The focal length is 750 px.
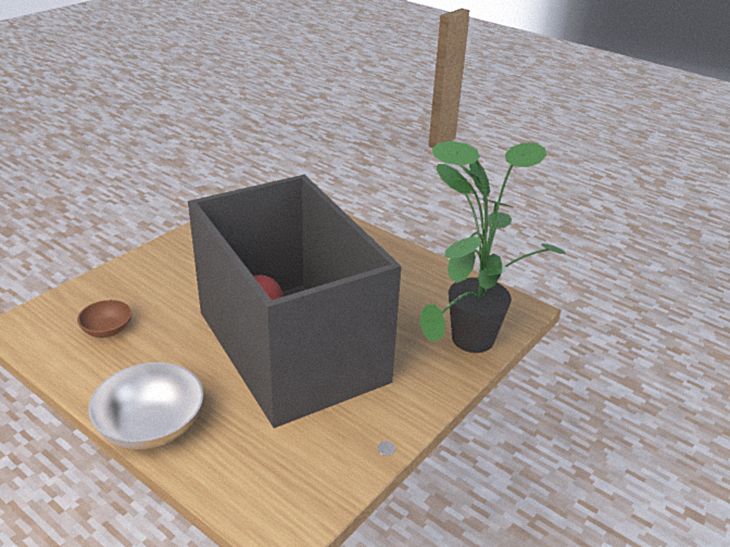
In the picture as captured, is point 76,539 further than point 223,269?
Yes

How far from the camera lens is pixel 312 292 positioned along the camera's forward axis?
38.27 inches

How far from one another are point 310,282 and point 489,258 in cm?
33.1

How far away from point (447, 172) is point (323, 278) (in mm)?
310

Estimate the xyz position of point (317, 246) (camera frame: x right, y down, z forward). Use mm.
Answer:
(-79, -44, 1245)

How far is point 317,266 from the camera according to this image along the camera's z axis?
126.8cm

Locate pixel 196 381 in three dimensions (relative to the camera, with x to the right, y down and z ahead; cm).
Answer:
(-24.2, 15.5, 107.6)

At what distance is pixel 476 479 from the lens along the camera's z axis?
6.886 feet

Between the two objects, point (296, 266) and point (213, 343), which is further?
point (296, 266)

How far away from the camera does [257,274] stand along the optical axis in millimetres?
1285

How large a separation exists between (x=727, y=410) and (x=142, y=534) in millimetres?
1783

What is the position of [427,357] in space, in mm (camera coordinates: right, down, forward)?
(101, 136, 1206)

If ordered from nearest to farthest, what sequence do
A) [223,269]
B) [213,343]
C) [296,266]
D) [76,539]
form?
[223,269] < [213,343] < [296,266] < [76,539]

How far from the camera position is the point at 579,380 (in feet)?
8.023

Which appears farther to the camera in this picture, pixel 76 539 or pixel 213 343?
pixel 76 539

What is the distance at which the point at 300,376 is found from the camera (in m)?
1.041

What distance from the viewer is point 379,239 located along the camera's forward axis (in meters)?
1.491

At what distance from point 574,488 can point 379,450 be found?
123.6cm

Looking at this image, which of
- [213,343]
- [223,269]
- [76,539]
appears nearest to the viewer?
[223,269]

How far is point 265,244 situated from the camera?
1.260 metres

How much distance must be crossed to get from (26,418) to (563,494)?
5.157 ft

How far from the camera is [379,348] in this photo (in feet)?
3.601

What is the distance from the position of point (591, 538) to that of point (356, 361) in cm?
119.7
